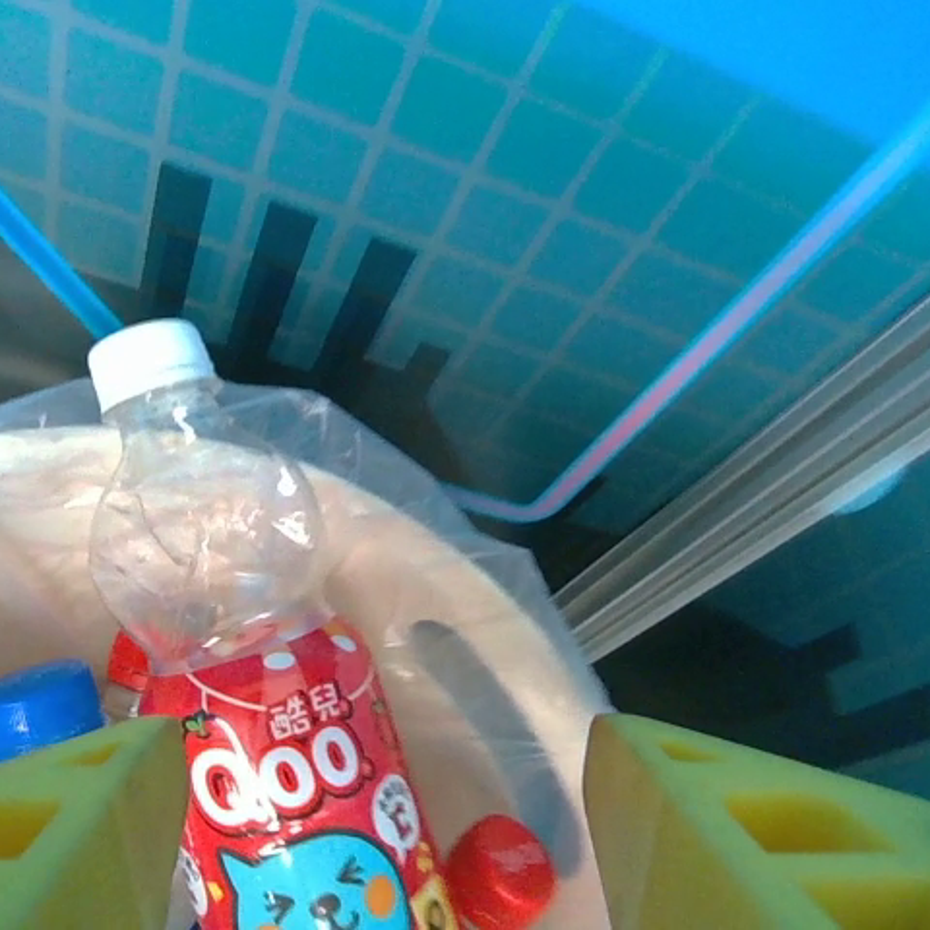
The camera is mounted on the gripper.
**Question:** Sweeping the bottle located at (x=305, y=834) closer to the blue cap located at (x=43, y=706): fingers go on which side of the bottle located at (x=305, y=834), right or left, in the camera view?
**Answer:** right

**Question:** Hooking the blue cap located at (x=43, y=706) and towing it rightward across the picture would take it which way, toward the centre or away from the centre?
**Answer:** toward the centre

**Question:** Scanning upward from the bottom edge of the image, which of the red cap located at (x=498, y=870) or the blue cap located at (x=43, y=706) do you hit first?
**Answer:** the red cap

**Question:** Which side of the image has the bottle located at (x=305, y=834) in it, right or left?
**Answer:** left

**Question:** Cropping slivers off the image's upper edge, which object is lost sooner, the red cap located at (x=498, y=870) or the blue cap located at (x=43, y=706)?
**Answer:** the blue cap

